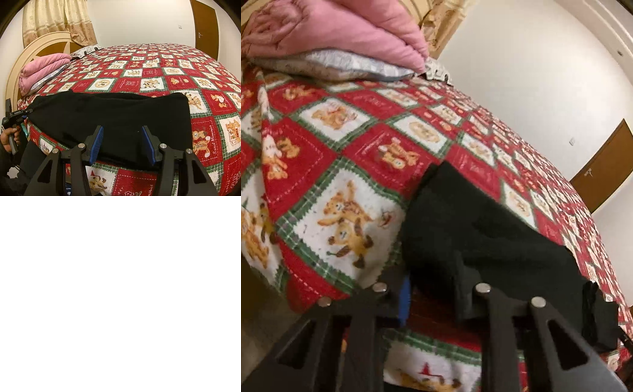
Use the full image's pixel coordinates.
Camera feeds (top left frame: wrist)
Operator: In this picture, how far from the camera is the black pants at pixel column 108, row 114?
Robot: 18.5 centimetres
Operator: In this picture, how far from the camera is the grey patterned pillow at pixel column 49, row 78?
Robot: 56.8 centimetres
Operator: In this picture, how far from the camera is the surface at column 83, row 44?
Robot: 130.1 centimetres
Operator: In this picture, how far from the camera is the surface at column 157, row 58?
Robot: 48.1 centimetres
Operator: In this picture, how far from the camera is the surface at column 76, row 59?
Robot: 98.1 centimetres
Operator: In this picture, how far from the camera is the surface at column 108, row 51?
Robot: 92.0 centimetres
